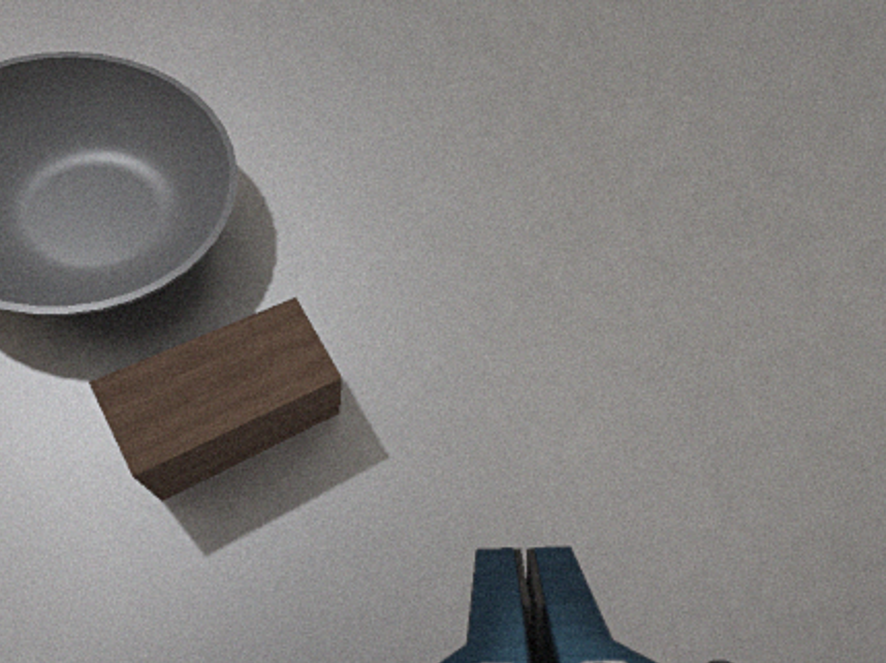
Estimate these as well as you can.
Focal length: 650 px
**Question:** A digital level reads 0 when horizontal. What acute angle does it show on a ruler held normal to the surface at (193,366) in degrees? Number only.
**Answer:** 90

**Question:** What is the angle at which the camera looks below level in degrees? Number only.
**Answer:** 63

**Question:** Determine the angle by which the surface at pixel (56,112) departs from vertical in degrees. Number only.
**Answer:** 45

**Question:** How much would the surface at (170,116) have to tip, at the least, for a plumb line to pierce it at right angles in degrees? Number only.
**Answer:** 54

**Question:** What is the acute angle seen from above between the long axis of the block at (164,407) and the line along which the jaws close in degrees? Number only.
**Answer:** 31

